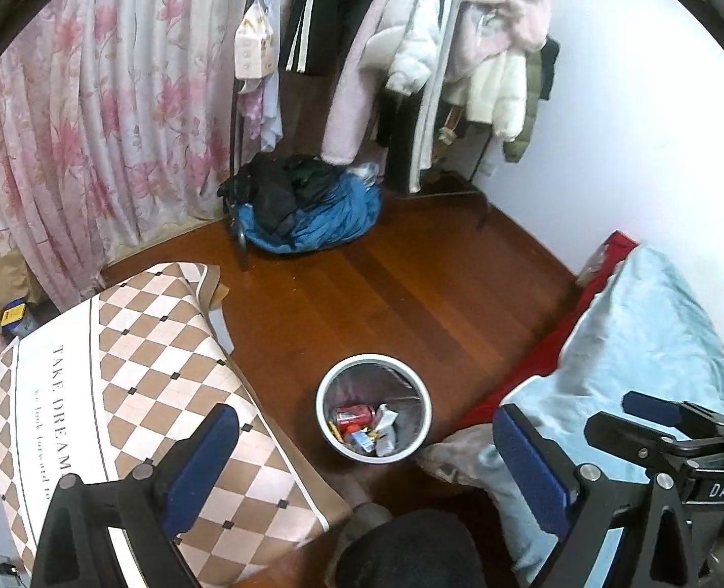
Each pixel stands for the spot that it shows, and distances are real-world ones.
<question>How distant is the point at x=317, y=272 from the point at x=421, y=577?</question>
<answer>109.2 cm or so.</answer>
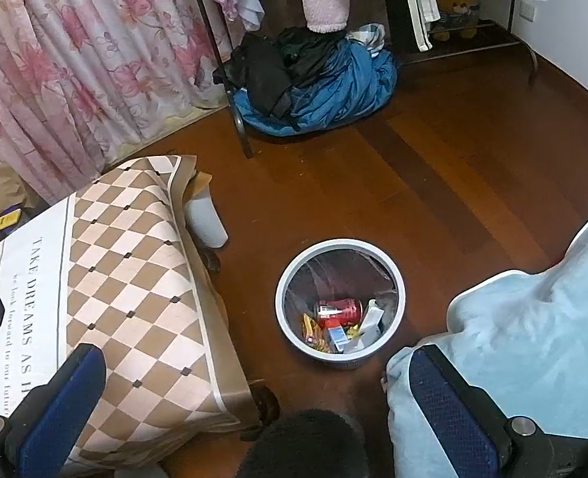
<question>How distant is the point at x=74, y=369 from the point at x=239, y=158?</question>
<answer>129.8 cm or so.</answer>
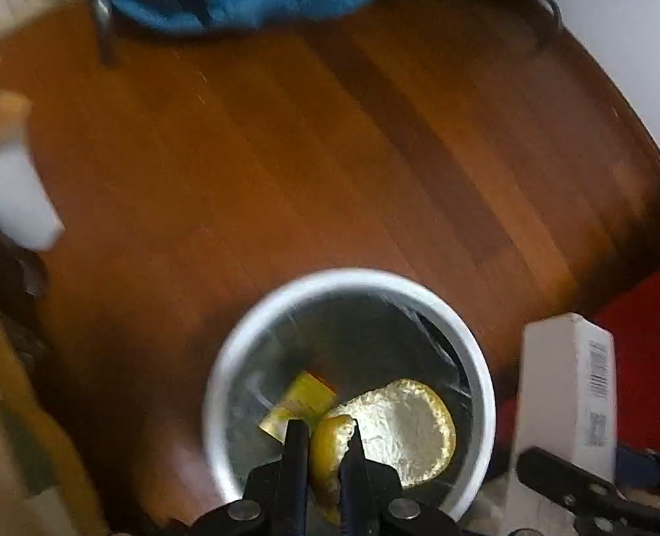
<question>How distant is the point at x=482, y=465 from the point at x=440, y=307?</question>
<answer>14.8 cm or so.</answer>
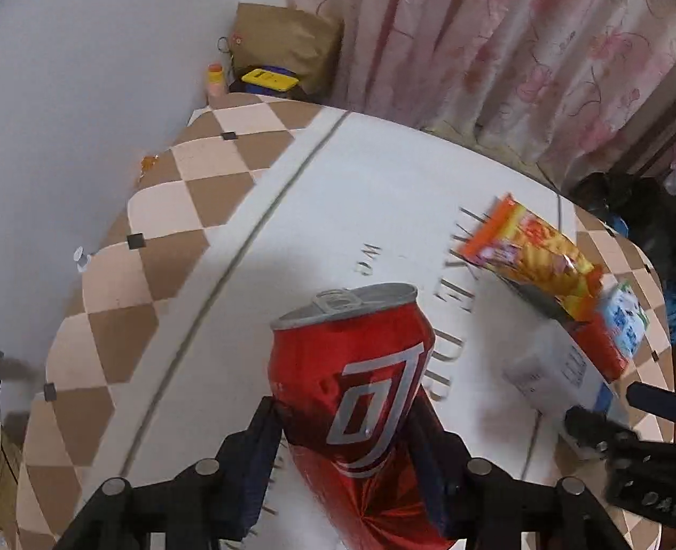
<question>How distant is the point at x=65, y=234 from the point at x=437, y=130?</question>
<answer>109.0 cm or so.</answer>
